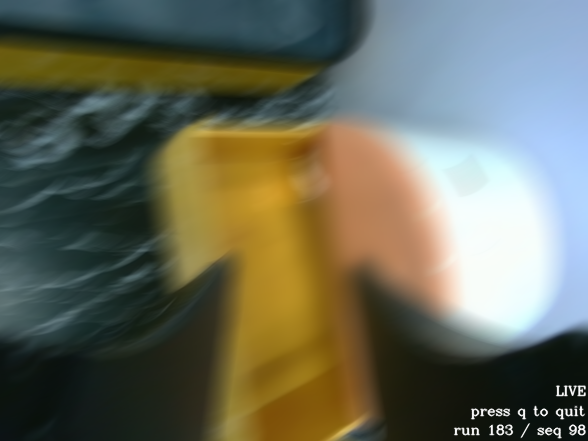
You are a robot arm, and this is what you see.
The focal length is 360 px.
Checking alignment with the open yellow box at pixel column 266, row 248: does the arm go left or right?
left
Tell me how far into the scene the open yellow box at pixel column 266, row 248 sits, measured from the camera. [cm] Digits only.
31.2
